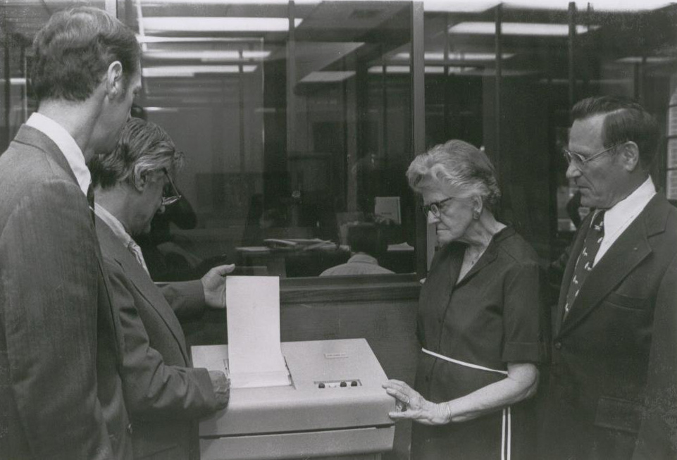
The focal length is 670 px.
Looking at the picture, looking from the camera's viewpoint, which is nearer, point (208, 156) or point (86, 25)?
point (86, 25)

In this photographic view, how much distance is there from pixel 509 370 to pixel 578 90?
1.56 meters

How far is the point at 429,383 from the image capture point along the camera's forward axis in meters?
1.99

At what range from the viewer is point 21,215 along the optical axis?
111cm

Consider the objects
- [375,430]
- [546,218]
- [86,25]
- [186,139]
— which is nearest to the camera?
[86,25]

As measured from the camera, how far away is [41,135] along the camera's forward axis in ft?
4.00

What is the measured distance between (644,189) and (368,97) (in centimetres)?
101

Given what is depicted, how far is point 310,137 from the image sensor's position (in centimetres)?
241

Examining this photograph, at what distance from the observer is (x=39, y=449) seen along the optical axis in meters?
1.15

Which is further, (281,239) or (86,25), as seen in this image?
(281,239)

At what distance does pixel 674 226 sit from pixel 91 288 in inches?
57.9

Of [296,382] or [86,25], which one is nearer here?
[86,25]

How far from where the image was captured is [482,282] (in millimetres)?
1930

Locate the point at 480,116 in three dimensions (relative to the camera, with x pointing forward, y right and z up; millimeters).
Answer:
(2686, 574, 457)

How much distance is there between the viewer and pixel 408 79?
236 centimetres

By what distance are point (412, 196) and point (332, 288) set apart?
452mm

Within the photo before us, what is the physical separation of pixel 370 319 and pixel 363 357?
37 centimetres

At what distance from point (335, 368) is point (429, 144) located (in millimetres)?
927

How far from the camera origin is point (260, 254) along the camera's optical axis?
93.2 inches

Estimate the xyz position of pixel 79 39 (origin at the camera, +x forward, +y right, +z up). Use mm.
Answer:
(1290, -501, 368)

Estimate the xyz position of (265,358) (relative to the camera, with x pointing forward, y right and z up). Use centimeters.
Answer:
(184, -20, -35)

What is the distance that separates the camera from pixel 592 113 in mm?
1968

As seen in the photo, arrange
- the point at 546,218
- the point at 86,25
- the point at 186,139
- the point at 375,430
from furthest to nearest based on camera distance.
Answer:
1. the point at 546,218
2. the point at 186,139
3. the point at 375,430
4. the point at 86,25
